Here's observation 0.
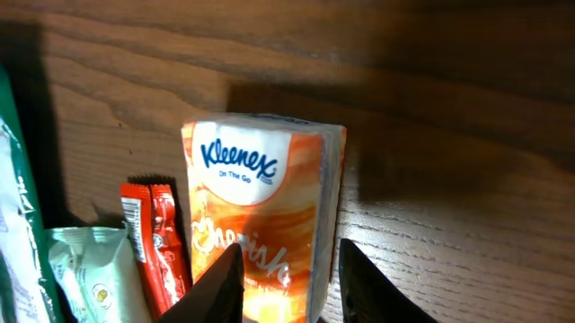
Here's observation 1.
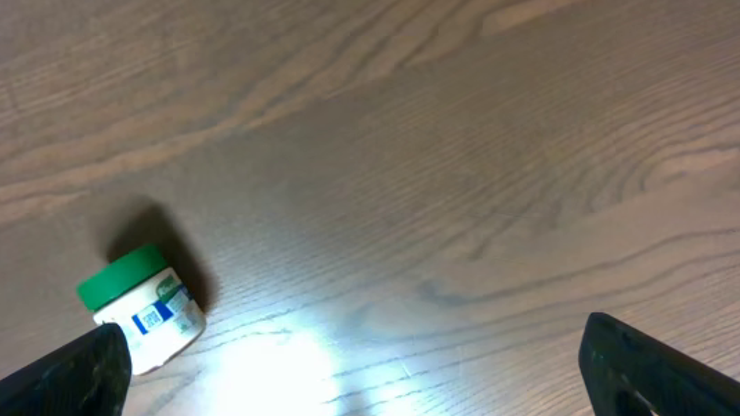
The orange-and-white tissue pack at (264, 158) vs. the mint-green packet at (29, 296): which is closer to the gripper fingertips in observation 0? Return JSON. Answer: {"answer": "orange-and-white tissue pack"}
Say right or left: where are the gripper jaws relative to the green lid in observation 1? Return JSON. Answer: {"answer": "right"}
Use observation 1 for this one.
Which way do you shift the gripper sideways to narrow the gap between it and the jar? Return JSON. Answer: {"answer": "left"}
